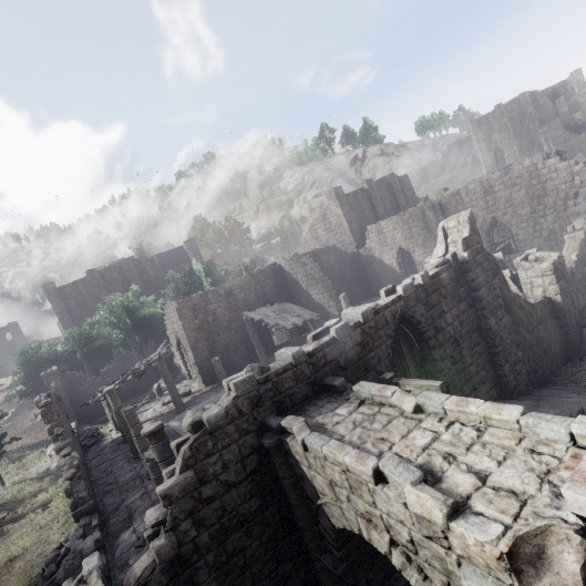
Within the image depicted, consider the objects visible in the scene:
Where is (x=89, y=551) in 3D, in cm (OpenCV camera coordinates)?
(-658, 832, 1087)

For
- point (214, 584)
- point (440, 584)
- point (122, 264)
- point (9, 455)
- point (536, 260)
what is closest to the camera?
point (440, 584)

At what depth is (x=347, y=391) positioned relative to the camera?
821cm

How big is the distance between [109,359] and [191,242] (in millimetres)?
23535

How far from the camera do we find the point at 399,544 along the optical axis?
4.97 metres

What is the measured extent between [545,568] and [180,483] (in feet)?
18.5

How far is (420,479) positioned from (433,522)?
20.1 inches

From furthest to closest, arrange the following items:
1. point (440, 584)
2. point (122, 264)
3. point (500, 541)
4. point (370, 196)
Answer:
point (122, 264) > point (370, 196) > point (440, 584) > point (500, 541)

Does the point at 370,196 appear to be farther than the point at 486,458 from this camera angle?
Yes

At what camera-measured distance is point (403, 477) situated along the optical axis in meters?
4.55

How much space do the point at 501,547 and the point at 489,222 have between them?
27280 mm

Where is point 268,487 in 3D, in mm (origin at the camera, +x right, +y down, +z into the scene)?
(-546, 4257, 7606)

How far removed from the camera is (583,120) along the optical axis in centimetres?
6630

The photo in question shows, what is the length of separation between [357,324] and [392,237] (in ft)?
84.0

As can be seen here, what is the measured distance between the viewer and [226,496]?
7067 mm

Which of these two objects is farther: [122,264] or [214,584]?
[122,264]

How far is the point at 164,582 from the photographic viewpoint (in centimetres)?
622

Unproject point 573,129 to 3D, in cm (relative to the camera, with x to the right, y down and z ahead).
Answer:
(5178, -3032, 6947)

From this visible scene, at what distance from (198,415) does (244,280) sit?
2318 centimetres

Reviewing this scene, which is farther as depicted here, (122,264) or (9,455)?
(122,264)

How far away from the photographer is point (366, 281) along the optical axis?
1474 inches

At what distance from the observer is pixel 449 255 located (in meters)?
12.5

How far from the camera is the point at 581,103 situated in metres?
71.4
